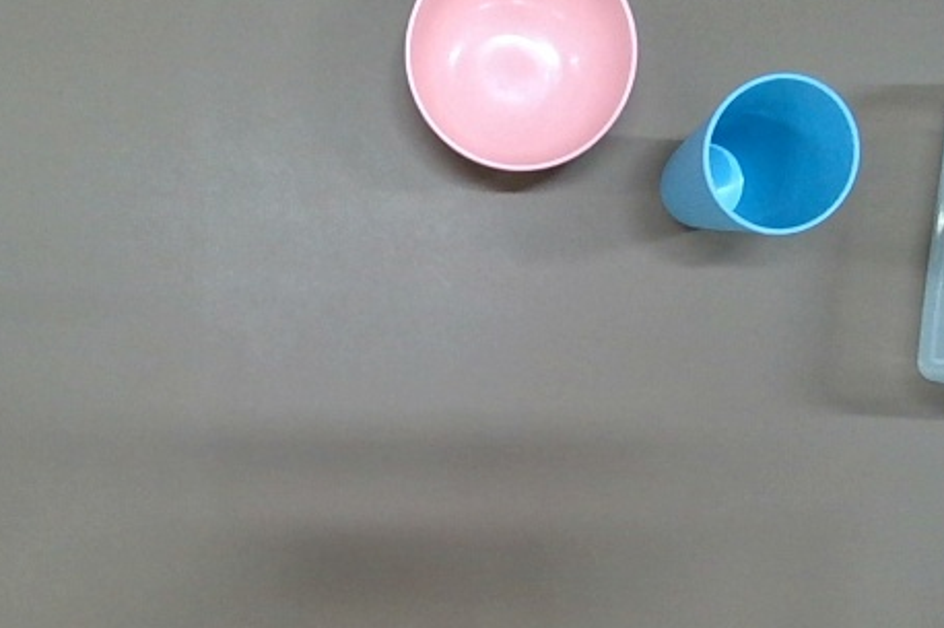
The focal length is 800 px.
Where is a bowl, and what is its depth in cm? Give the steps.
Location: (520, 42)
Edges: (407, 51), (635, 51)
Size in the image = 635 − 407 = 228 px
Real size ≈ 13.3 cm
Depth = focal length × real size ÷ size in the image = 800 × 13.3 ÷ 228 = 46.7 cm
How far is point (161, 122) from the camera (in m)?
0.515
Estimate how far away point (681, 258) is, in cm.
52.6
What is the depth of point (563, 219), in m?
0.523
